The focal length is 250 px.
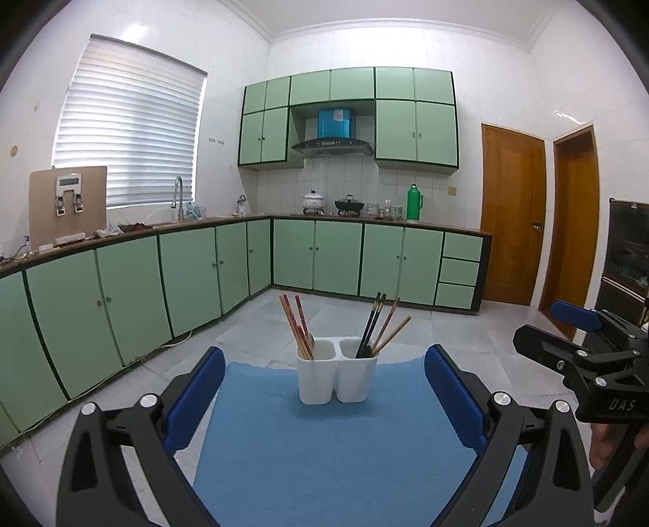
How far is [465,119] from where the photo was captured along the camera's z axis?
6.658 ft

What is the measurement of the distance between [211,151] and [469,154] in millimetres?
2745

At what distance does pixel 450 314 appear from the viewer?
2.099 metres

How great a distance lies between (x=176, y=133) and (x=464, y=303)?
3.071m

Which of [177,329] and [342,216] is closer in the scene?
[177,329]

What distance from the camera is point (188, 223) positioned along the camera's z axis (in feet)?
4.868

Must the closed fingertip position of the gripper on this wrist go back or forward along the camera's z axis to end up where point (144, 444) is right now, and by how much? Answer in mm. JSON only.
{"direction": "back", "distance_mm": 83}

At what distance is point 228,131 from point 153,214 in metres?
1.330

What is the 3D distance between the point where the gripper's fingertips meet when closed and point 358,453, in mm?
346

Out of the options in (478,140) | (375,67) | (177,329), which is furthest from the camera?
(478,140)

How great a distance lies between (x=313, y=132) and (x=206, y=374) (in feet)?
10.061

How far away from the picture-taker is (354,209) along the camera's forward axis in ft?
7.943

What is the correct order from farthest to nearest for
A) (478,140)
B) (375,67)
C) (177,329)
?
(478,140)
(375,67)
(177,329)

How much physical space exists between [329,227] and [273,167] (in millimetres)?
1148

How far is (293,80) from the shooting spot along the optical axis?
2.092 meters

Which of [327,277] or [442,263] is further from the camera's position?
[327,277]

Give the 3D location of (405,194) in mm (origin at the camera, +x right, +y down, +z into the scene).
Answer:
(887, -886, 2496)

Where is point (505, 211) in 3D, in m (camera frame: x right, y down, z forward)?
(2.012, -0.715, 2.147)

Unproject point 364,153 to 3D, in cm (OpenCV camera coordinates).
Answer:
(43.8, -132.6, 244.5)

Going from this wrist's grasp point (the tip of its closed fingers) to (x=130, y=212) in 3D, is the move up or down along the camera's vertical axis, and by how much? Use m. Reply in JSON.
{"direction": "up", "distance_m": 0.519}

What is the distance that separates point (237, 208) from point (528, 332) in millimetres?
2942

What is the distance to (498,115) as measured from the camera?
1854 mm

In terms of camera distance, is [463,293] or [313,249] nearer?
[463,293]

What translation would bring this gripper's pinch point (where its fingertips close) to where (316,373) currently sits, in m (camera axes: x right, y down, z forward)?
(-0.013, 0.141, 0.294)

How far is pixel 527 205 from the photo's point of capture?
2026 mm

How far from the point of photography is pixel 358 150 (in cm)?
230.4

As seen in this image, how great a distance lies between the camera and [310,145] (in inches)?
88.25
